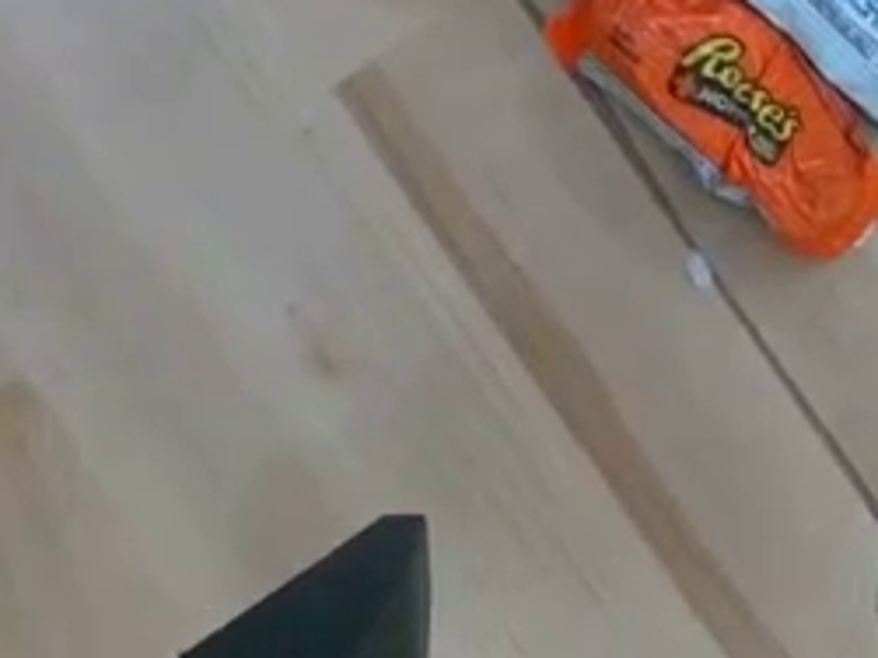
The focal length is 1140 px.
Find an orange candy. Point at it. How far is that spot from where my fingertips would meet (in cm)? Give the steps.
Where the fingertips would meet: at (688, 582), depth ≈ 10.9 cm
Orange candy: at (659, 33), depth ≈ 22.9 cm
Forward = object depth - fingertip depth = 22.9 - 10.9 = 12.0 cm
Right of the fingertips ≈ 0.6 cm
Down from the fingertips ≈ -9.0 cm
Total distance = √(forward² + right² + down²) = √(12.0² + 0.6² + (-9.0)²) = 15.0 cm
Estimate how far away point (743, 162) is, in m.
0.231
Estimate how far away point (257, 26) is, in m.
0.241
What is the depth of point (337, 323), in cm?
24.1
